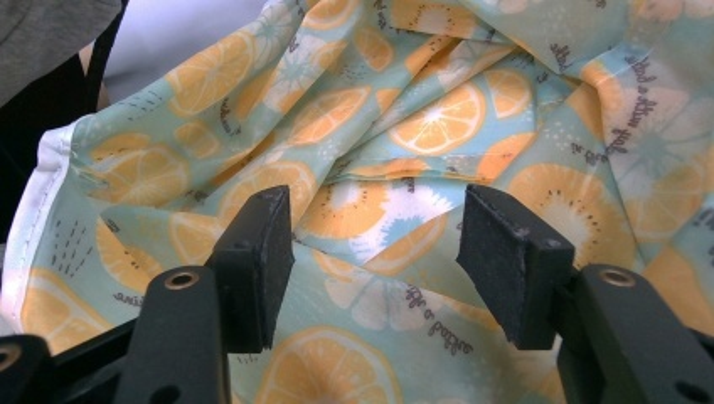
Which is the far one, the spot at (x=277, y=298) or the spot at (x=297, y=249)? spot at (x=297, y=249)
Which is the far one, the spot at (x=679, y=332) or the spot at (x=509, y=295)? spot at (x=509, y=295)
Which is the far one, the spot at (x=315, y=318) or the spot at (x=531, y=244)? spot at (x=315, y=318)
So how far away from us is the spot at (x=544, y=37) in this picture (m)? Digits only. 0.150
